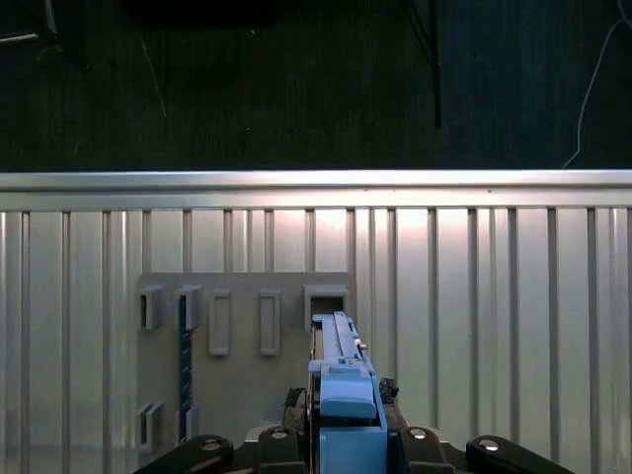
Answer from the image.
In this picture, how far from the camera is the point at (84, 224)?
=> 38 cm
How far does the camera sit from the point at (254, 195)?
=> 38 cm
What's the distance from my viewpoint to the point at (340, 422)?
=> 12 cm
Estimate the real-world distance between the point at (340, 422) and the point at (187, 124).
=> 123 cm
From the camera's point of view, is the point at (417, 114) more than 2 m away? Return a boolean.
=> false
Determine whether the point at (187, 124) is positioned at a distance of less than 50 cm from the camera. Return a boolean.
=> false
